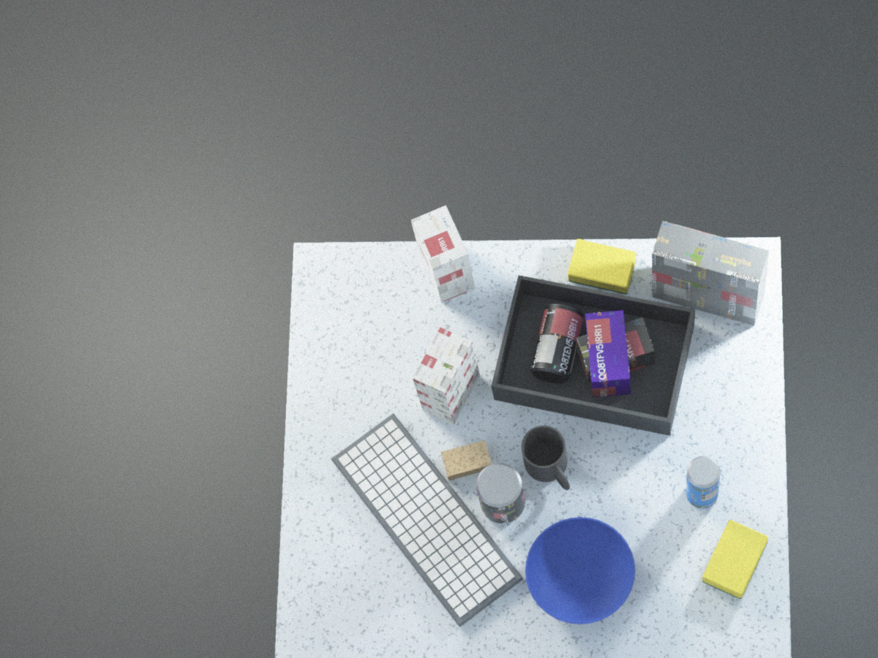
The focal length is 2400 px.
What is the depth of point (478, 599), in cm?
388.7
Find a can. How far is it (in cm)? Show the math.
Location: (557, 343)
Endpoints: (547, 382), (566, 304)
Size in pixels = sqrt((566 - 547)^2 + (382 - 304)^2) = 80 px
True size ≈ 13.2 cm
Distance from the camera = focal length * true size / size in pixels = 2400 * 13.2 / 80 = 396.0 cm
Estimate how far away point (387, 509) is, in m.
3.951
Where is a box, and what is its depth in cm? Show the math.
Location: (608, 354)
Endpoints: (604, 312), (612, 395)
Size in pixels = sqrt((612 - 604)^2 + (395 - 312)^2) = 83 px
True size ≈ 13.7 cm
Distance from the camera = focal length * true size / size in pixels = 2400 * 13.7 / 83 = 396.1 cm
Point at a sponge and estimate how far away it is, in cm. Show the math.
Location: (601, 266)
Endpoints: (571, 259), (632, 273)
Size in pixels = sqrt((632 - 571)^2 + (273 - 259)^2) = 63 px
True size ≈ 10.5 cm
Distance from the camera = focal length * true size / size in pixels = 2400 * 10.5 / 63 = 400.0 cm
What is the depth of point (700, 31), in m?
5.123
